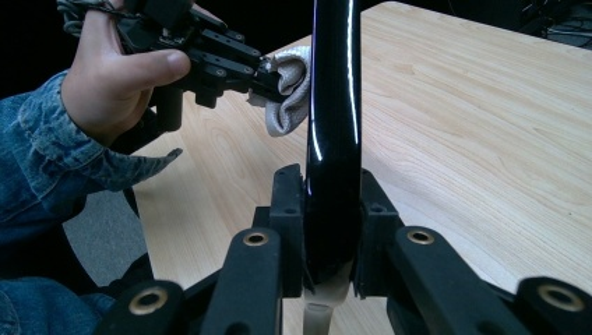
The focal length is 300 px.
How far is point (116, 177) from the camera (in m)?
0.274
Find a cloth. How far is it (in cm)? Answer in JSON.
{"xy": [286, 115], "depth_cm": 23.8}
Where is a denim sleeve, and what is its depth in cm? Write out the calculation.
Position in the image: (57, 166)
Endpoints: (35, 91), (87, 193)
Apparent span = sqrt((87 - 35)**2 + (193 - 91)**2) = 114 px
Actual span ~ 9.3 cm
Depth = focal length * actual span / apparent span = 300 * 9.3 / 114 = 24.5 cm
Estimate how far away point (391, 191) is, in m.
0.306
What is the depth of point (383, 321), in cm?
22.6
